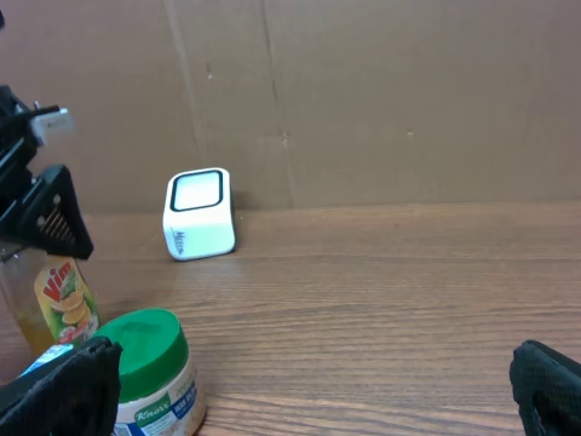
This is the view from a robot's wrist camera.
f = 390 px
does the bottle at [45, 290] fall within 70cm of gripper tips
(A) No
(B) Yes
B
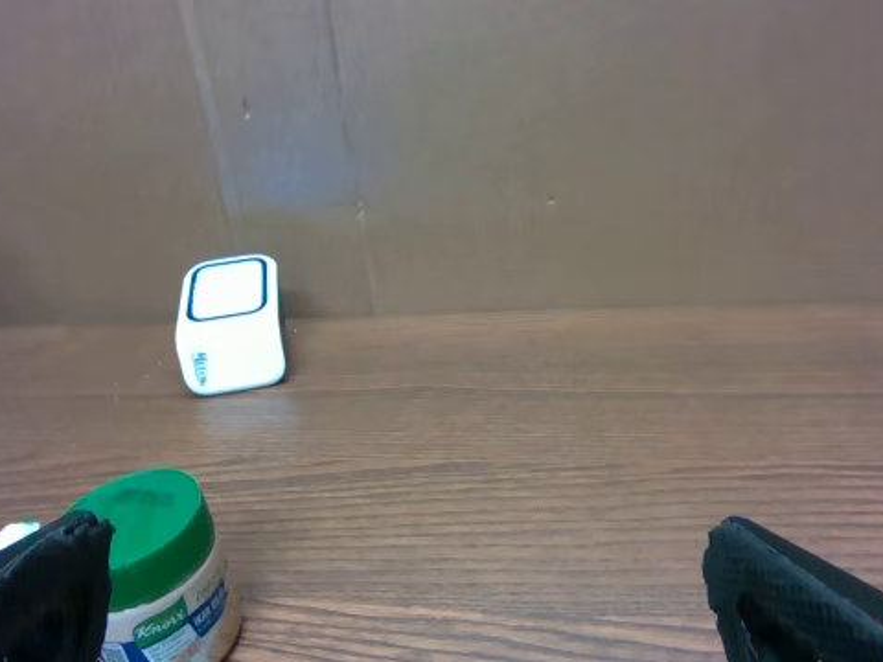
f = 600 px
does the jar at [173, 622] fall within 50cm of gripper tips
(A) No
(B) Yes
B
